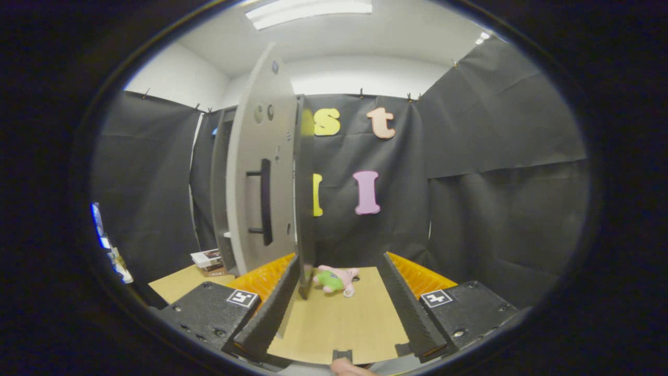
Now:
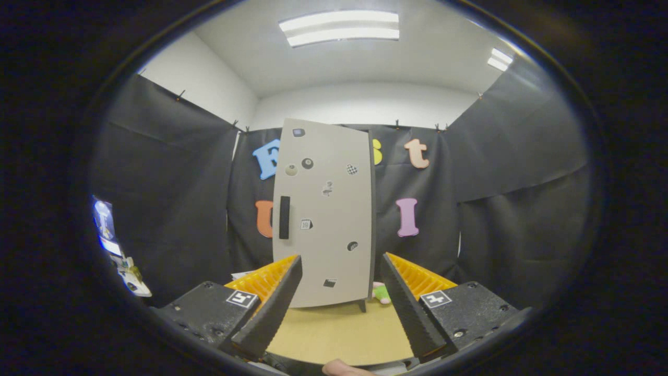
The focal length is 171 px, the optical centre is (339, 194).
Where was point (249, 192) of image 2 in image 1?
[209, 171]
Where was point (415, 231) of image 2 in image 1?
[376, 208]
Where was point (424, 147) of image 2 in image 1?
[390, 116]
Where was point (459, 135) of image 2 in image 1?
[431, 104]
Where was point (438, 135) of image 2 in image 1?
[409, 104]
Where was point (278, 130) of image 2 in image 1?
[234, 110]
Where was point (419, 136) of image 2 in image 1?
[386, 104]
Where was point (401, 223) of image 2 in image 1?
[359, 199]
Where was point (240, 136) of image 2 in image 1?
[203, 117]
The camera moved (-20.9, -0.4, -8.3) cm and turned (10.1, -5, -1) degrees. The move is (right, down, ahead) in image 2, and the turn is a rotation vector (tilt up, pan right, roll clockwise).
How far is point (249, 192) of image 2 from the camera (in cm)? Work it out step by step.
In image 1: (209, 171)
Lens distortion: too large to triangulate
Depth ≈ 121.0 cm
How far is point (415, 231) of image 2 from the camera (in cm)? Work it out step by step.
In image 1: (376, 208)
Lens distortion: too large to triangulate
Depth ≈ 108.6 cm
